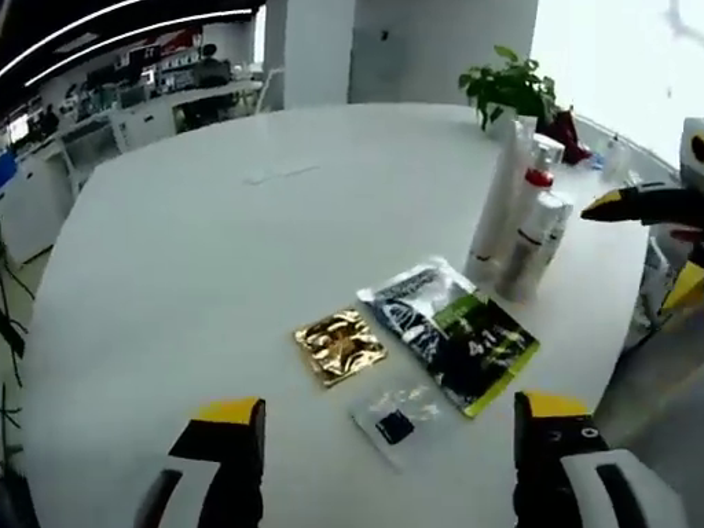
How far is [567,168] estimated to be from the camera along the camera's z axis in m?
0.75

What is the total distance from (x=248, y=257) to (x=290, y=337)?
13.0cm

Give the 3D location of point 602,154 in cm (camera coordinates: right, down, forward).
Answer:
(105.9, -47.9, 83.4)

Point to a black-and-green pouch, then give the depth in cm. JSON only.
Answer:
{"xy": [465, 333], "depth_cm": 25.3}

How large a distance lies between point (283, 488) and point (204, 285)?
226 mm

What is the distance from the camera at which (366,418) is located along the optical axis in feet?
0.65

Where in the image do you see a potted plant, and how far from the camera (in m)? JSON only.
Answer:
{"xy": [510, 72], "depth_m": 0.716}

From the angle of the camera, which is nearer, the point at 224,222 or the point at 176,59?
the point at 224,222

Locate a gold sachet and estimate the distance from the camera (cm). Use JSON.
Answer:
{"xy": [338, 347], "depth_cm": 24.6}

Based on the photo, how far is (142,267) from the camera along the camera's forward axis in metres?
0.31

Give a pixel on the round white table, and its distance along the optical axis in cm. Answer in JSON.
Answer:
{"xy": [184, 250], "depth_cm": 34.1}

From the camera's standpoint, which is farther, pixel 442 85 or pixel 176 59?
pixel 176 59

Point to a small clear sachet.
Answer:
(398,418)

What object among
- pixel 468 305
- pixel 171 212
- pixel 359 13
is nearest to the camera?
pixel 468 305

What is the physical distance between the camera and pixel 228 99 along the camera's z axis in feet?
8.74

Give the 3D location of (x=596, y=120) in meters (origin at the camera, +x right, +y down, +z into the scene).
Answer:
(1.848, -1.134, 1.447)

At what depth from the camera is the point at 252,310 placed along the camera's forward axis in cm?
27.4

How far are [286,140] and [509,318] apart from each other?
64.8 centimetres

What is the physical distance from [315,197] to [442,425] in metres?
0.37

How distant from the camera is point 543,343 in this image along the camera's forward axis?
0.24 metres

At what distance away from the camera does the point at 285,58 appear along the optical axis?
2158 millimetres

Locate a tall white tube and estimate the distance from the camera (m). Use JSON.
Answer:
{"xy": [499, 191], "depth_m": 0.243}

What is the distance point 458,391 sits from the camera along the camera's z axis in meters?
0.21
